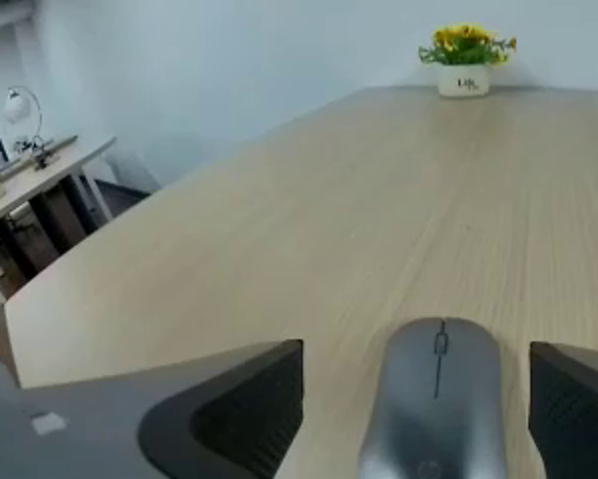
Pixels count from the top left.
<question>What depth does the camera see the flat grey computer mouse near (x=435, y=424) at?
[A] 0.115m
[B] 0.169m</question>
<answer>A</answer>
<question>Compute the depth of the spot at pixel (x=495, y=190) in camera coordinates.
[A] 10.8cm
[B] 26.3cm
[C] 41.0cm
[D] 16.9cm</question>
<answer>B</answer>
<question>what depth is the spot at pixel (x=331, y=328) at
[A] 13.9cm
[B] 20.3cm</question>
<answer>B</answer>
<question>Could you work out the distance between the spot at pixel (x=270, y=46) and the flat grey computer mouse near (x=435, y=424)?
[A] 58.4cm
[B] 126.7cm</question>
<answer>B</answer>
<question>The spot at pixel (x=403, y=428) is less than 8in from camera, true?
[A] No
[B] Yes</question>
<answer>B</answer>
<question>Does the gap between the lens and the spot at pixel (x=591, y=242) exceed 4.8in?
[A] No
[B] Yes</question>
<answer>B</answer>
